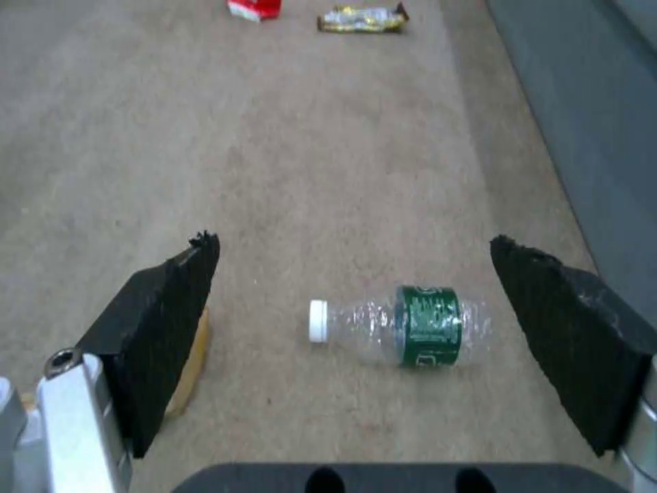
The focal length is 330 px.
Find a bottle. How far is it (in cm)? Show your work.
Location: (418, 326)
Opposite edges: (309, 322), (489, 329)
Size in the image = sqrt((489 - 309)^2 + (329 - 322)^2) = 180 px
Actual size: about 16.8 cm
Distance = focal length * actual size / size in the image = 330 * 16.8 / 180 = 30.8 cm
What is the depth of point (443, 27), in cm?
76.7
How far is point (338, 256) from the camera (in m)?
0.41
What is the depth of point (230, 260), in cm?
39.5
